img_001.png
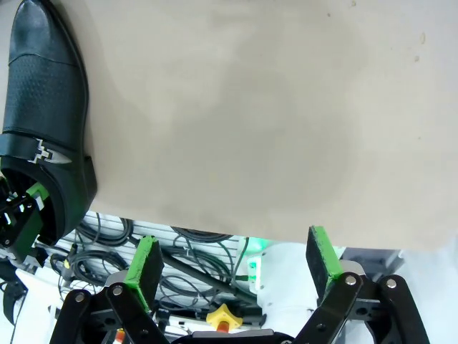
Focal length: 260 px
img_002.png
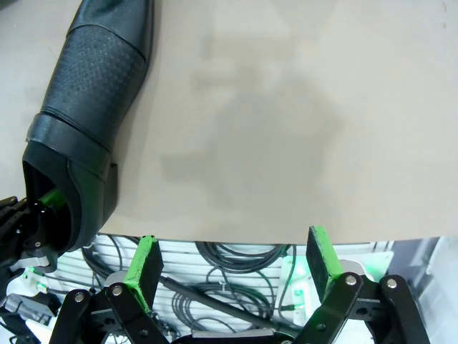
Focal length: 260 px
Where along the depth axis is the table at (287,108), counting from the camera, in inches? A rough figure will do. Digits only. 9
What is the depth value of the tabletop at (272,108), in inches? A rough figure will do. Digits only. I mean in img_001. 9
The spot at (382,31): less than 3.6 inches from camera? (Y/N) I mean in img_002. N
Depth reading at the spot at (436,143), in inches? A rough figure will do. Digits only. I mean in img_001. 9
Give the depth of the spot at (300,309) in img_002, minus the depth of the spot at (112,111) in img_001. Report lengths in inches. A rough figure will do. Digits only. 8
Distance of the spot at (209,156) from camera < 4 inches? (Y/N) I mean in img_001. N
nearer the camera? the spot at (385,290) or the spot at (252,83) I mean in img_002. spot at (385,290)
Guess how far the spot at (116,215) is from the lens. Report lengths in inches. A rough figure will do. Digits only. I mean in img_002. 11
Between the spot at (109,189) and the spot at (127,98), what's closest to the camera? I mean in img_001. spot at (127,98)
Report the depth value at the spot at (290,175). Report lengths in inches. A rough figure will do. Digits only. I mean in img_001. 11
